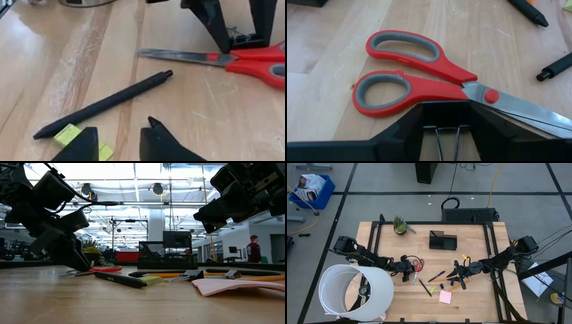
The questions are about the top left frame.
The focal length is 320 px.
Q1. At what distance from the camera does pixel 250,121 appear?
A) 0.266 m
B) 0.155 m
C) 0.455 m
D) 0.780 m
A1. A) 0.266 m

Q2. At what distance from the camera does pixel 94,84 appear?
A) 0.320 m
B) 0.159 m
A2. A) 0.320 m

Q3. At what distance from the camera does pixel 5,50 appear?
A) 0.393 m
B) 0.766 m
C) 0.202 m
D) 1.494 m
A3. A) 0.393 m

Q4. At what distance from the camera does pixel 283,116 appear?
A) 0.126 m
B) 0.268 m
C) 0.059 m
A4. B) 0.268 m

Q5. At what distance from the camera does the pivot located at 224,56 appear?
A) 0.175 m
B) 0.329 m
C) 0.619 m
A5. B) 0.329 m

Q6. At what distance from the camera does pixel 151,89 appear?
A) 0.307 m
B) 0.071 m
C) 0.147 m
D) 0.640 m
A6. A) 0.307 m

